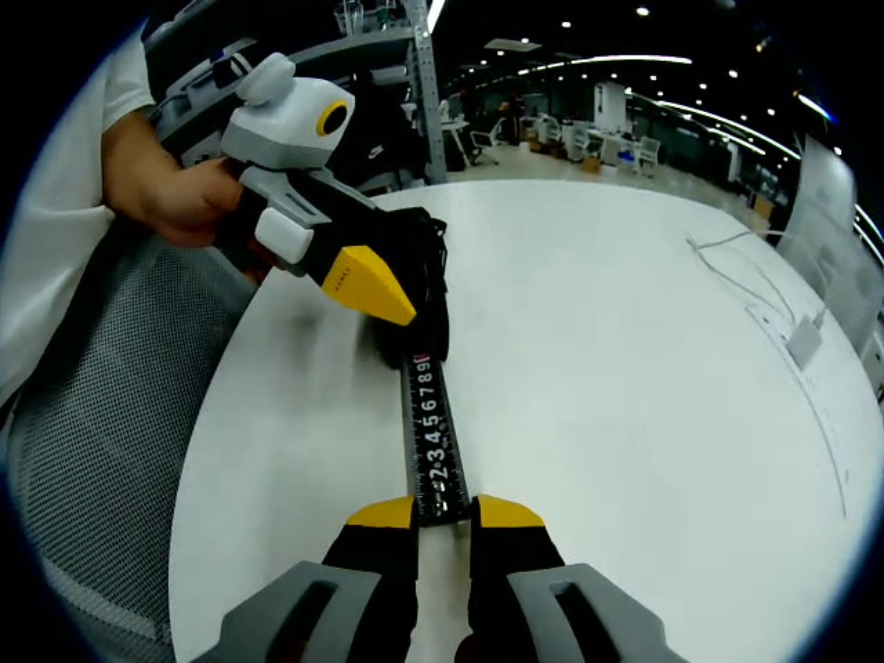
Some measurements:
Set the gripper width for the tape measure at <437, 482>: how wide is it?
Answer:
2.2 cm
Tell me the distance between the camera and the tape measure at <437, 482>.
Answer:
11.6 cm
